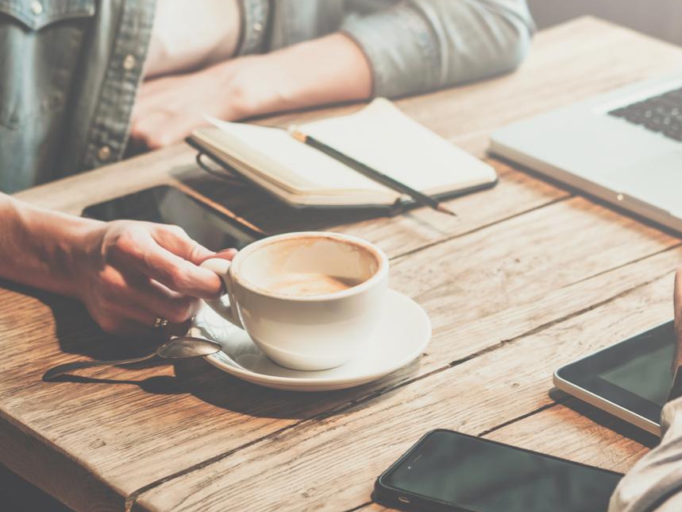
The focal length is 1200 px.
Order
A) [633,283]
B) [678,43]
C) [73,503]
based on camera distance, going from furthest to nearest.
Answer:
[678,43] > [633,283] > [73,503]

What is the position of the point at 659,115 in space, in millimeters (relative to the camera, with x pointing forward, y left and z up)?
(1208, -309, 137)

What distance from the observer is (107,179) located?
3.61 feet

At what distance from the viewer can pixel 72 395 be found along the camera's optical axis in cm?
78

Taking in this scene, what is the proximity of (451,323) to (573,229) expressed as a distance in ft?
0.69

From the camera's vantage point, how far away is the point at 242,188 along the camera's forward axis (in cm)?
109

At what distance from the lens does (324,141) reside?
111cm

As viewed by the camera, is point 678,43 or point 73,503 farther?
point 678,43

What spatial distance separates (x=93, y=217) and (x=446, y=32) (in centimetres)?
50

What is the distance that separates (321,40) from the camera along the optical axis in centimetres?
132

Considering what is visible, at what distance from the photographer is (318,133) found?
1.12 m

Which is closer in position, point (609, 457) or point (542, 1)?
point (609, 457)

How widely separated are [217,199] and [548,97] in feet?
1.39

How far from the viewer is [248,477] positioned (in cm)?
70

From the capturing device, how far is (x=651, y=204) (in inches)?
41.4

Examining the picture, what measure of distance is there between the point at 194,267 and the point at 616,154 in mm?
494

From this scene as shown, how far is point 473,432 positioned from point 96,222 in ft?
1.10

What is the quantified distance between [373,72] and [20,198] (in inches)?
16.6

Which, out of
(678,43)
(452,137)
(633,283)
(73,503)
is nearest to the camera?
(73,503)

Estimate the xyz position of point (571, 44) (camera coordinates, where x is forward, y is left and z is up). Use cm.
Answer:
(147, -27, 25)

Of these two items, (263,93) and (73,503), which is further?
(263,93)

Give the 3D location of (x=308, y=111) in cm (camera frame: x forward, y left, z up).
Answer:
(127, 3, 15)

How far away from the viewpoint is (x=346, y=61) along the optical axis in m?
1.29
